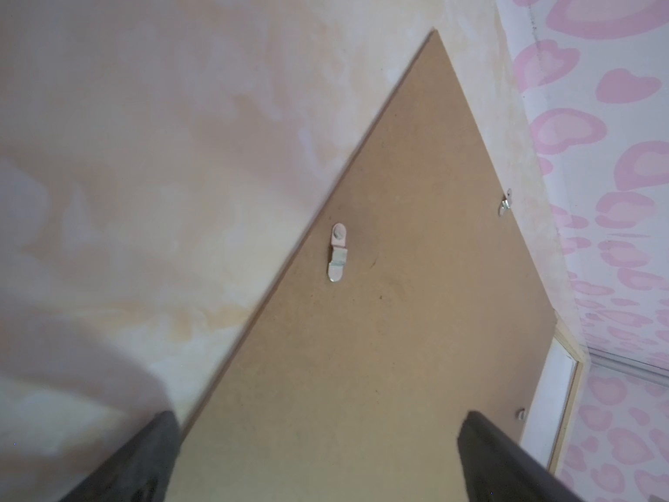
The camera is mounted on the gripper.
- the brown board at (366, 360) lateral position vs fingertips: 1 inch right
- the metal clip at (337, 236) approach depth from the gripper tips: 2 inches
- axial distance tip to the brown board at (366, 360): 2 inches
